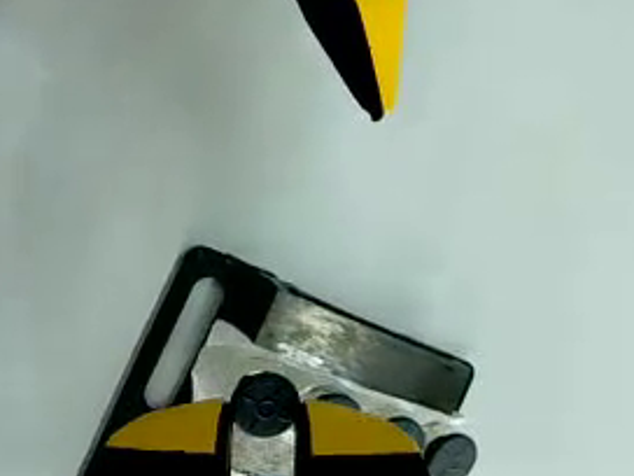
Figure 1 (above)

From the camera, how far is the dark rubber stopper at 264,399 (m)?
0.122 meters.

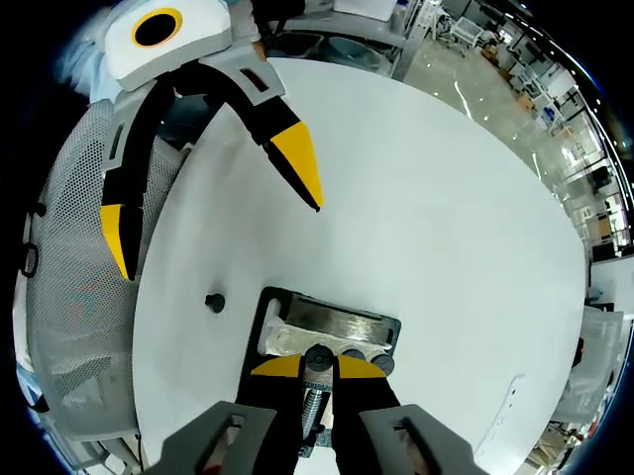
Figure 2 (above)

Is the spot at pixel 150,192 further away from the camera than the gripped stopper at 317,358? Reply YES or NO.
YES.

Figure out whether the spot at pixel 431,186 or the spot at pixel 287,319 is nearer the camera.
The spot at pixel 287,319.

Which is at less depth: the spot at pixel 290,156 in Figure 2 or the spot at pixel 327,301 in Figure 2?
The spot at pixel 290,156 in Figure 2.

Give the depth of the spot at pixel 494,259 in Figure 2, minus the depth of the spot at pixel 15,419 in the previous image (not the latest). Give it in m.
0.047 meters.

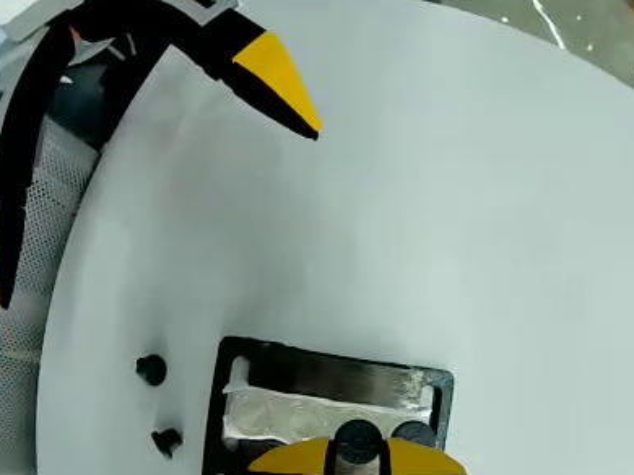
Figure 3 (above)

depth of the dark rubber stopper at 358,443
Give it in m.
0.110 meters.

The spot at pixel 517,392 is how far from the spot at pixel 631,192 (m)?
0.231 meters.

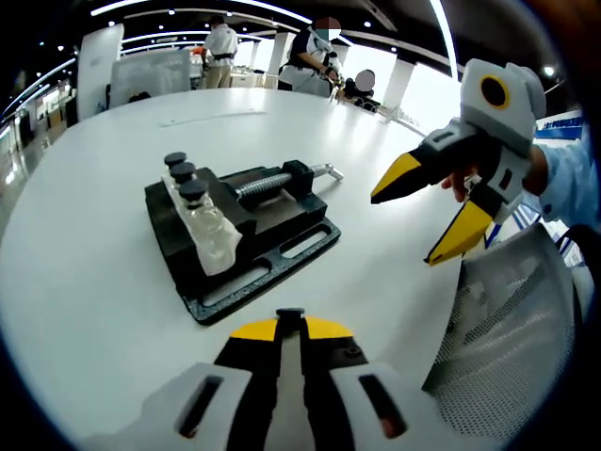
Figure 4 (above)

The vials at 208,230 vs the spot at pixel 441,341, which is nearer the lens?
The vials at 208,230.

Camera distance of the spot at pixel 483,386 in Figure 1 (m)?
0.221 meters.

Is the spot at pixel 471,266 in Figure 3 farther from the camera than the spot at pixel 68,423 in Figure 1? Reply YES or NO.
YES.

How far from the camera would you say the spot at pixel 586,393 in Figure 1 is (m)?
0.241 meters.

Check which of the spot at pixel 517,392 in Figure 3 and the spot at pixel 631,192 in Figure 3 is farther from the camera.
The spot at pixel 631,192 in Figure 3.

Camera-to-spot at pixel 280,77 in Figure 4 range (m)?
1.220 meters.

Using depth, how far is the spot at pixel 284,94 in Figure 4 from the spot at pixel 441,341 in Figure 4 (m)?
1.154 meters.

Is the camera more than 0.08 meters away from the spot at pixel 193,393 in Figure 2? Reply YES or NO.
YES.

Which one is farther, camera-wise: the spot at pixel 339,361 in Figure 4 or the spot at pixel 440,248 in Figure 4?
The spot at pixel 440,248 in Figure 4.

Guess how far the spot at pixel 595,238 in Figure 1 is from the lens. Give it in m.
0.242 meters.

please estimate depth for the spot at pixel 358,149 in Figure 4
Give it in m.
0.442 meters.

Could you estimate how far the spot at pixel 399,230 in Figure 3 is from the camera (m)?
0.211 meters.

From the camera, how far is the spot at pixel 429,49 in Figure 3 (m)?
0.275 meters.

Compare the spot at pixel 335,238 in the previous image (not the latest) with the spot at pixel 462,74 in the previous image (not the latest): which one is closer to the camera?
The spot at pixel 335,238 in the previous image (not the latest).

